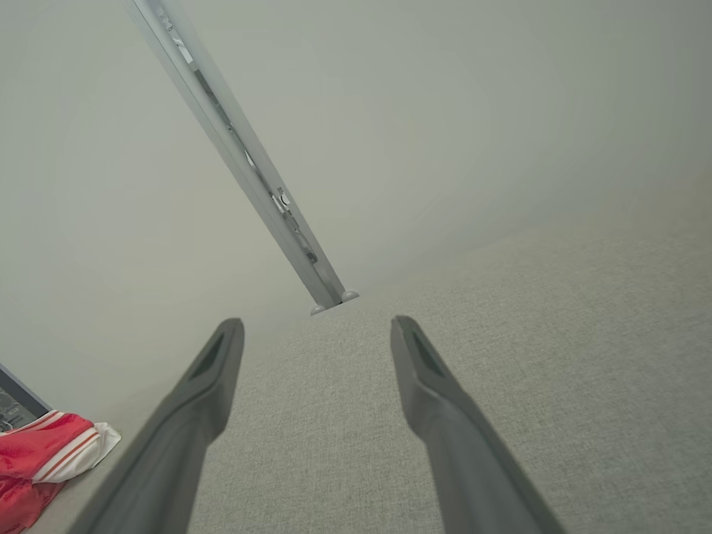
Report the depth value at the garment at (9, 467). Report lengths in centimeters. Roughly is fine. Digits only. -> 36
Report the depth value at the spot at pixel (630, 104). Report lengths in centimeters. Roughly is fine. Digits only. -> 61
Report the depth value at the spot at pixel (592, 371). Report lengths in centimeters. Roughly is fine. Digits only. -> 24
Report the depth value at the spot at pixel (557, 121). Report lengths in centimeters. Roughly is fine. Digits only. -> 63
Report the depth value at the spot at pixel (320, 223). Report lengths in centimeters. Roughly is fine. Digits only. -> 74
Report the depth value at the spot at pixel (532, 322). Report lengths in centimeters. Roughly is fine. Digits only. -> 30
